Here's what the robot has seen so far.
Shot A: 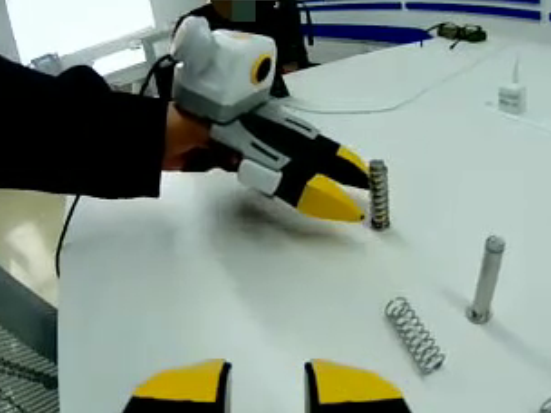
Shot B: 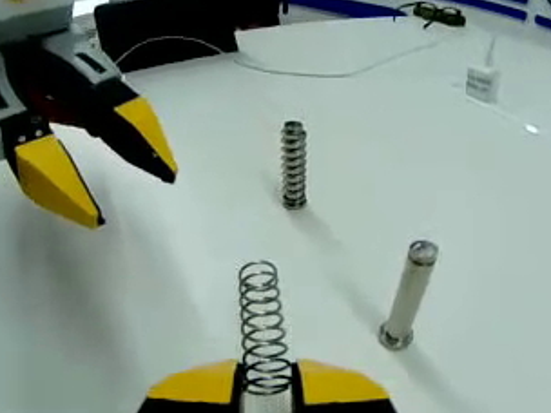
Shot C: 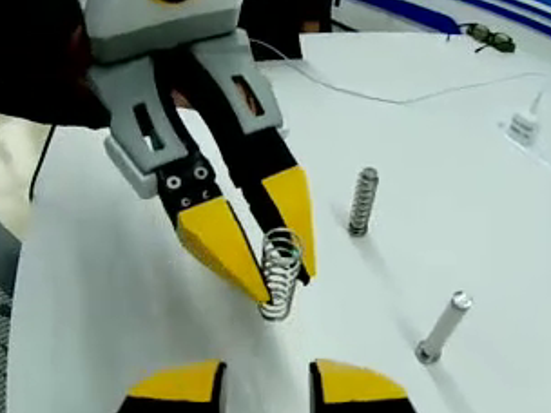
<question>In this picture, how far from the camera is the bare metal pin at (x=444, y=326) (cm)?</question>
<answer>~18.8cm.</answer>
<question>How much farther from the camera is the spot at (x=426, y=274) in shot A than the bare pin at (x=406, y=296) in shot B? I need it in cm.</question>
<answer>10.3cm.</answer>
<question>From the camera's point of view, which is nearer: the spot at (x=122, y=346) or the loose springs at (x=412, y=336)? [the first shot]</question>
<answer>The loose springs at (x=412, y=336).</answer>
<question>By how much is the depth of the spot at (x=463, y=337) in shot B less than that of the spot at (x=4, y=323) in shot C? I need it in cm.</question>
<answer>6.0cm.</answer>
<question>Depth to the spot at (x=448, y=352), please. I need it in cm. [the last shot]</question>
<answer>~21.4cm.</answer>
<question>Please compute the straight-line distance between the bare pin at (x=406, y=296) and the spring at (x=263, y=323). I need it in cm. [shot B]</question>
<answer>~7.1cm.</answer>
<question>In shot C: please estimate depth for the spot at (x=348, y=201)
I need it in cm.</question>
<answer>~33.1cm.</answer>
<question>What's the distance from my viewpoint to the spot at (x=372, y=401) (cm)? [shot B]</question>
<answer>~8.1cm.</answer>
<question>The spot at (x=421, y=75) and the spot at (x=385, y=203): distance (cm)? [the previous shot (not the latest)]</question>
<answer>~31.8cm.</answer>
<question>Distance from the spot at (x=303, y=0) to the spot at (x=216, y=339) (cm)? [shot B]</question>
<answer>~390.2cm.</answer>
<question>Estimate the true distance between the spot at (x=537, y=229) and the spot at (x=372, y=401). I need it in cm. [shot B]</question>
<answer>~21.5cm.</answer>
